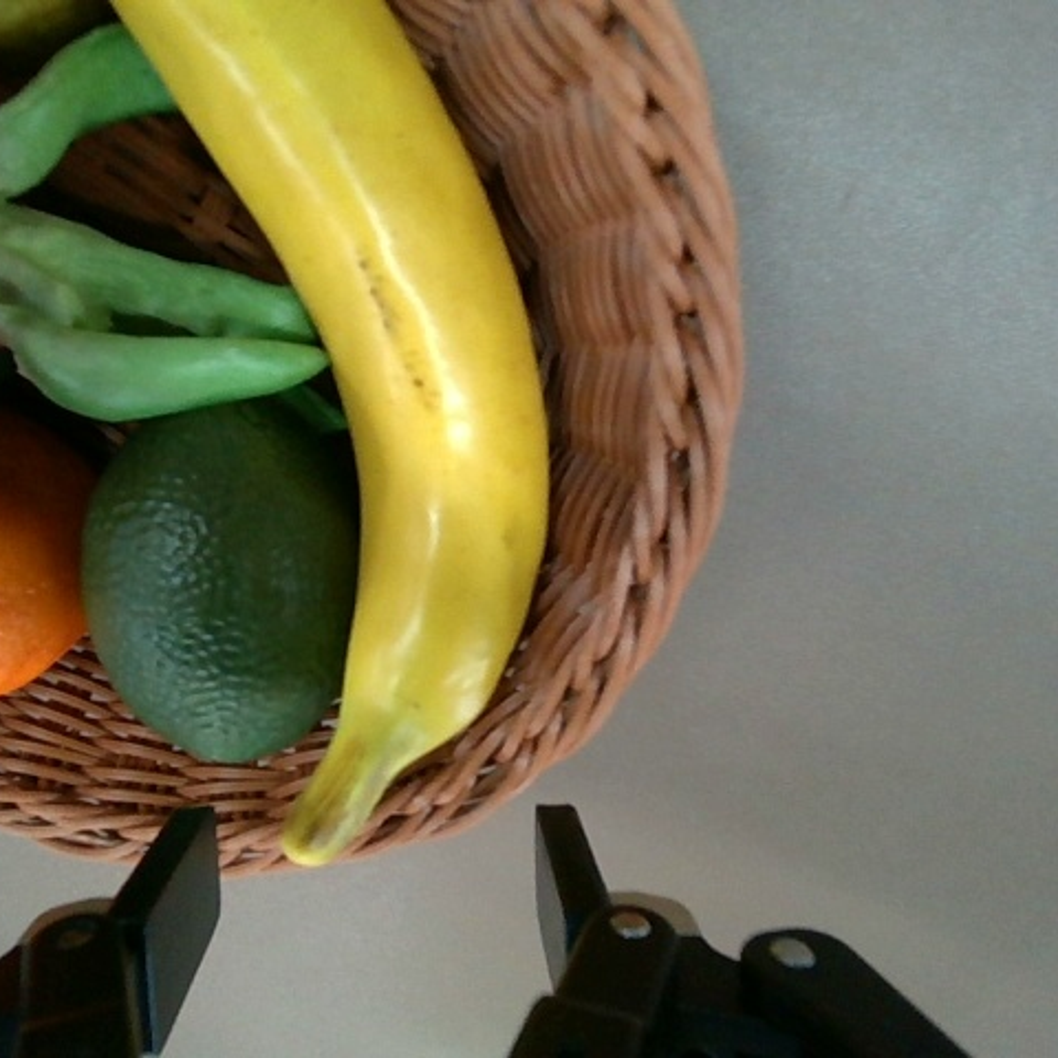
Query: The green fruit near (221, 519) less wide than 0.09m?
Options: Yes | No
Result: Yes
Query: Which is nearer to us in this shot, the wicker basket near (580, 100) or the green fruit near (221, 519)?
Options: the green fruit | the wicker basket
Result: the wicker basket
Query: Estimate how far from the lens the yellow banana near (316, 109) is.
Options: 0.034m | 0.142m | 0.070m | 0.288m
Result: 0.142m
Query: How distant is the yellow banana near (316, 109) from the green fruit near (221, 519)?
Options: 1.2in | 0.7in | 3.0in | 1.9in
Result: 3.0in
